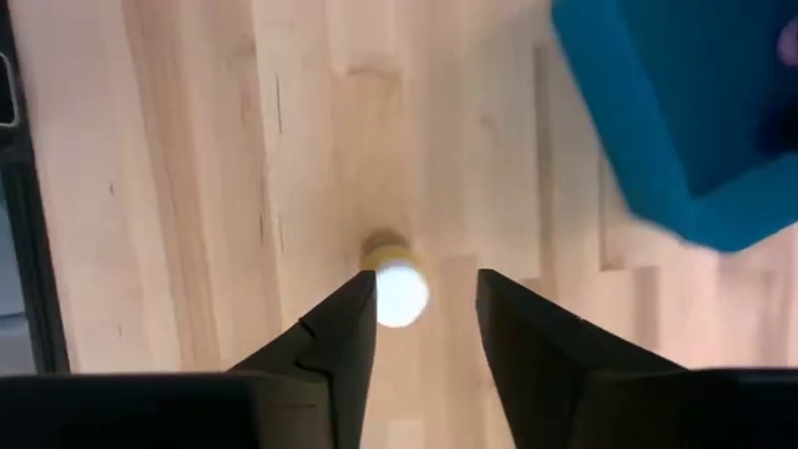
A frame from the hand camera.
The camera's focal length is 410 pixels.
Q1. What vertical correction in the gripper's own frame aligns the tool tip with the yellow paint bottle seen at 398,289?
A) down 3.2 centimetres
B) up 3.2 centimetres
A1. A) down 3.2 centimetres

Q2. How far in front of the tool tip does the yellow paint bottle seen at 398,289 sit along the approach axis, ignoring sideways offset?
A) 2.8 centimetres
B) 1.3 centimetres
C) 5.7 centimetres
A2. C) 5.7 centimetres

